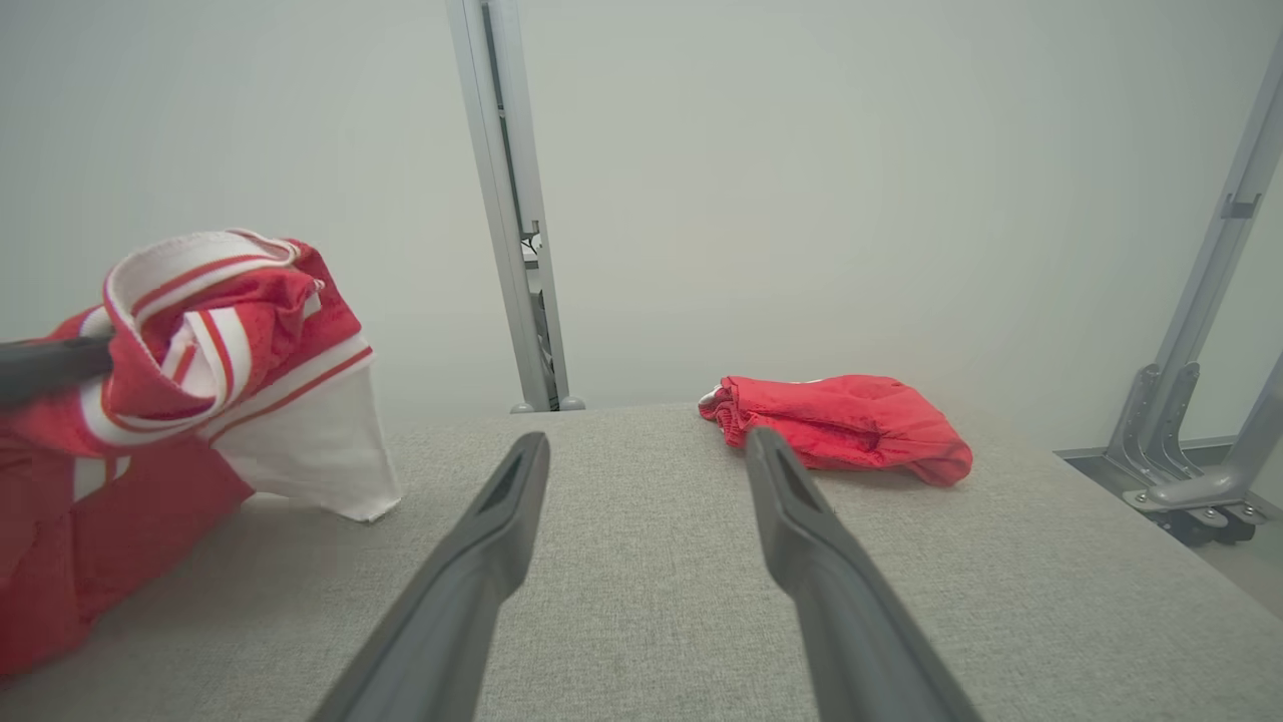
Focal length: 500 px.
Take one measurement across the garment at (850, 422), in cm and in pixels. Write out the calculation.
Real span ≈ 19.5 cm
Endpoints: (699, 401), (960, 438)
Span in the image = √((960 - 699)² + (438 - 401)²) = 264 px
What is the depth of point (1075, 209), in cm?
65.7
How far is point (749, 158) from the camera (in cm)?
62.0
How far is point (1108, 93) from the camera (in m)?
0.591
